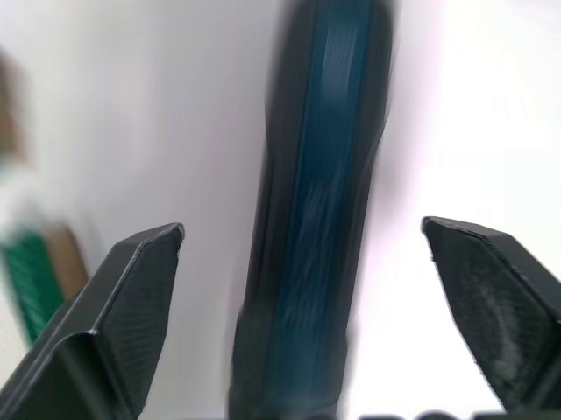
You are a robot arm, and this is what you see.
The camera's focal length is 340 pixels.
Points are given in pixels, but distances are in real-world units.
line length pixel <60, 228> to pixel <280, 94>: 0.10 m
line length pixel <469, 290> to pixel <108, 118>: 0.13 m
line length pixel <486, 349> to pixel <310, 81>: 0.08 m
